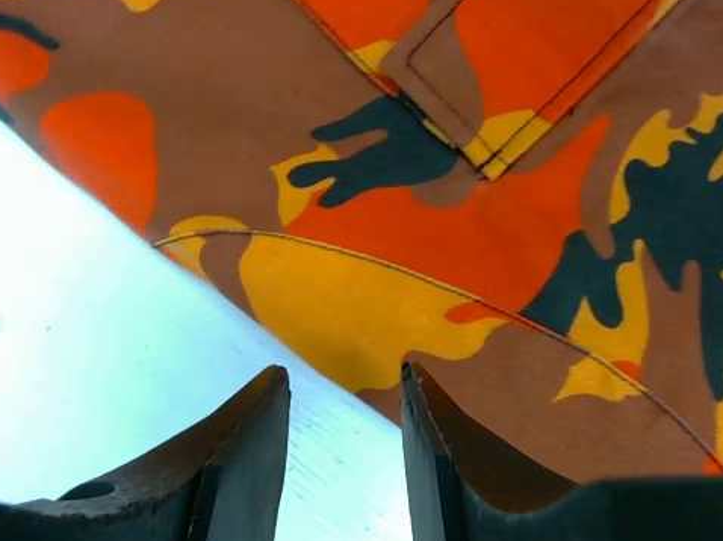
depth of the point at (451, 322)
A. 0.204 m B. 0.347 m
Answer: A.
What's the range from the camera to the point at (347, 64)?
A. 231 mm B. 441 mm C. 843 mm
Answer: A.
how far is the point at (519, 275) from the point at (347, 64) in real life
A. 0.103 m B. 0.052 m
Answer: A.
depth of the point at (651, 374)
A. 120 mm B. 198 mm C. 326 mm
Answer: B.
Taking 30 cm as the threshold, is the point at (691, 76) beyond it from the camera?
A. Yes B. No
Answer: B.
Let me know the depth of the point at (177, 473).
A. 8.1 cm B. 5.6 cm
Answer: A.
